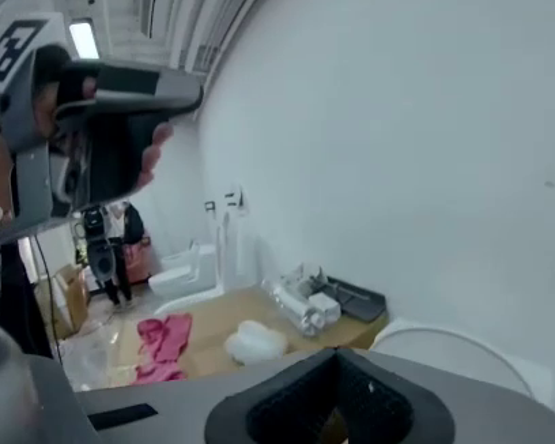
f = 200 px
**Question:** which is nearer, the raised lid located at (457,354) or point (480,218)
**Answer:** Looks like the raised lid located at (457,354).

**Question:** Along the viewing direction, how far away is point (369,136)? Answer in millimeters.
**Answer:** Estimated at 556 mm.

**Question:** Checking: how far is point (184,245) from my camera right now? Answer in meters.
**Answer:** 3.385 m.

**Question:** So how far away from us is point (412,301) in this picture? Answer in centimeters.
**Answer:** Close to 46.6 cm.

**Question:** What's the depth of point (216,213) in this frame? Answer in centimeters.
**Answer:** Roughly 258.3 cm.

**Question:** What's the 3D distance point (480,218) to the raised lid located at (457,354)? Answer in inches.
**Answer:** Somewhere around 11.4 in.

